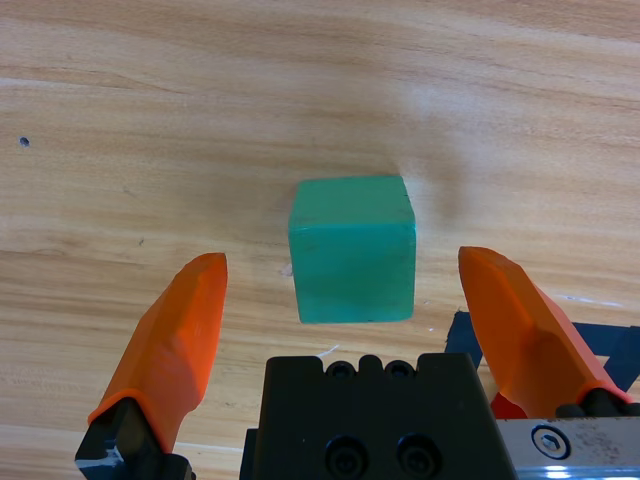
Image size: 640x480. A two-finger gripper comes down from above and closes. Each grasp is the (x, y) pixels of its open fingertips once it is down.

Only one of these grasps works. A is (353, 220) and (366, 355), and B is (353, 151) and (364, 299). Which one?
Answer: B

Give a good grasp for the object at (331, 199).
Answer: [[274, 236], [433, 229]]

